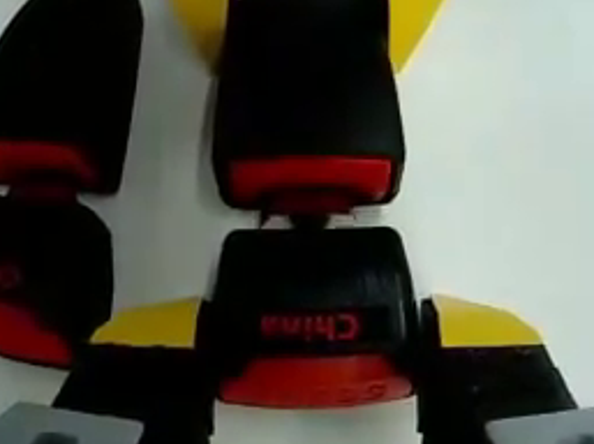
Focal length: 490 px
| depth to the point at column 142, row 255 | 14.4 cm |
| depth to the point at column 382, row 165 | 12.2 cm |
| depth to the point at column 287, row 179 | 12.5 cm |
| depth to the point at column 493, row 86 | 16.5 cm |
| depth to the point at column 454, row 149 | 15.8 cm |
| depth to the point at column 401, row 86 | 16.6 cm |
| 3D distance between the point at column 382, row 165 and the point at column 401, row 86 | 5.7 cm |
